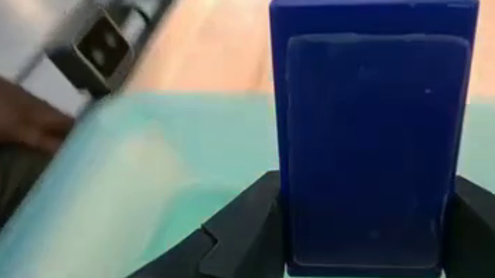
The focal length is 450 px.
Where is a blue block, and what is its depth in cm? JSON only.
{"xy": [373, 40], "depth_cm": 7.6}
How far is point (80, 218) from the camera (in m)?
0.201
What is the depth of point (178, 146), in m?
0.236
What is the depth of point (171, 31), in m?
0.375
